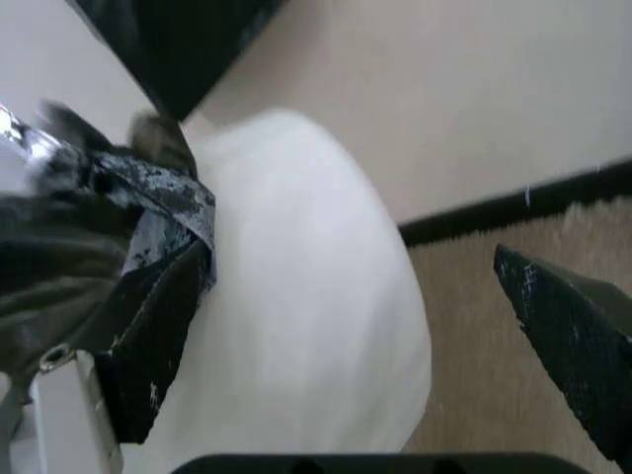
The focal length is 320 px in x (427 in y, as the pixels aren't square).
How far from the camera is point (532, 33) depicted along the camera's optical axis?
0.316 m

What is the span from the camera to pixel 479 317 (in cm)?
48.5

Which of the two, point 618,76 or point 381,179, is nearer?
point 618,76

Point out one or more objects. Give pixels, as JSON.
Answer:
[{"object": "pale trash bin", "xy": [316, 297]}]

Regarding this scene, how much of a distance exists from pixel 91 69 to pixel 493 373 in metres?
0.704

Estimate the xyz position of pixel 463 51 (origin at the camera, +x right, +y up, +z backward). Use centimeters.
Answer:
(16.5, 15.3, -34.6)

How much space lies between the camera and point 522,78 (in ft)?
1.147

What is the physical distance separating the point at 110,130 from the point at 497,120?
0.660 meters

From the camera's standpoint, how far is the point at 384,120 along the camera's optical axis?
0.439m

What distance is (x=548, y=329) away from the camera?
9.5cm

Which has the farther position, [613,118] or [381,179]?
[381,179]

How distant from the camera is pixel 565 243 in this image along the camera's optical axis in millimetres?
447

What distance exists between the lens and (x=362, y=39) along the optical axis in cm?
36.6

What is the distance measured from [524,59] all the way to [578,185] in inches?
7.22

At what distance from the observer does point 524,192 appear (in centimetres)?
45.9

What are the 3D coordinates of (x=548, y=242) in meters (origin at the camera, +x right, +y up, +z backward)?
(0.345, -0.005, -0.461)

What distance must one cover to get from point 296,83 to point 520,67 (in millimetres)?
264
